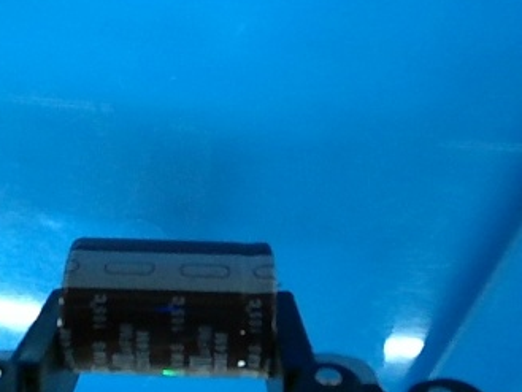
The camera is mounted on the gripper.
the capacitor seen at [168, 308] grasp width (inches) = 1.2
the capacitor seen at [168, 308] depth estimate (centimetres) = 13.8
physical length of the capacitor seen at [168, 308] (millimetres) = 48
